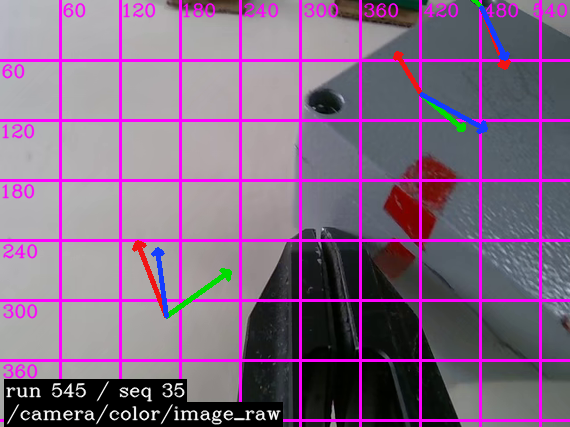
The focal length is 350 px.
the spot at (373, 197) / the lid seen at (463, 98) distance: 32 mm
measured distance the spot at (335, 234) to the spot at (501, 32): 71 mm
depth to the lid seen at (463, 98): 81 mm
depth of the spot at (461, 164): 72 mm
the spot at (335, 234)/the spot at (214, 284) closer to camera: the spot at (335, 234)
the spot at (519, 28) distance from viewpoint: 93 mm
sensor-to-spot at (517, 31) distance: 93 mm
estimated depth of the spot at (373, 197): 77 mm
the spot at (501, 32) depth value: 92 mm
